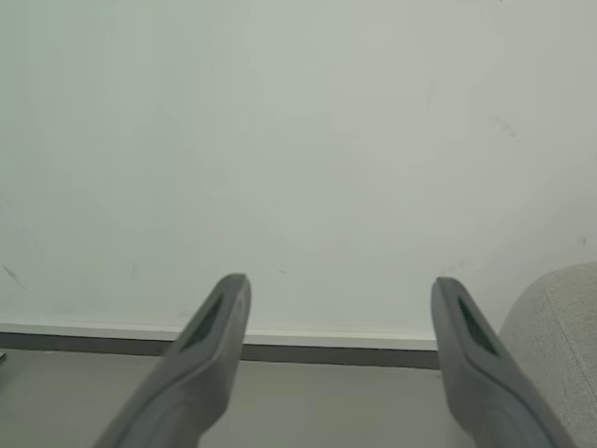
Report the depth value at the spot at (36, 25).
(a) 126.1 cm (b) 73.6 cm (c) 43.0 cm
(b) 73.6 cm
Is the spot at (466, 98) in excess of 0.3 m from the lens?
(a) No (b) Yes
(b) Yes
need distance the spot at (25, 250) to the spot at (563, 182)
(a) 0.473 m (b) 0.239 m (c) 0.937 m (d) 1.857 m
(c) 0.937 m
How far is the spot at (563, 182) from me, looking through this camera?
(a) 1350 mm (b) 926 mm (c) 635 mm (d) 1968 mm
(c) 635 mm
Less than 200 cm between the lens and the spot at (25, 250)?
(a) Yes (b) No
(a) Yes
